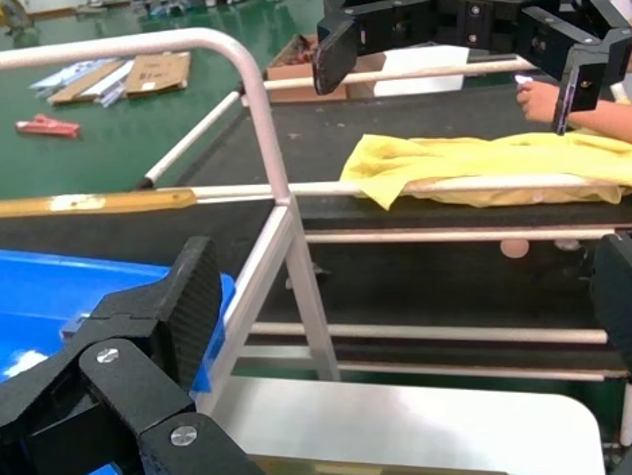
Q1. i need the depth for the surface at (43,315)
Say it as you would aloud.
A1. Six hundred thirty-six millimetres

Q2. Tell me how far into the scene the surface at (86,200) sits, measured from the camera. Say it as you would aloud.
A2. Nine hundred sixty-nine millimetres

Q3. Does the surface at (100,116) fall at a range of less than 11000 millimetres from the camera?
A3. Yes

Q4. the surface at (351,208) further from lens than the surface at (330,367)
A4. Yes

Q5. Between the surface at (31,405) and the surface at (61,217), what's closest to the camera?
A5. The surface at (31,405)

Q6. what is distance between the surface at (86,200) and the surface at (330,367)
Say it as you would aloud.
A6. Four hundred seventy-six millimetres

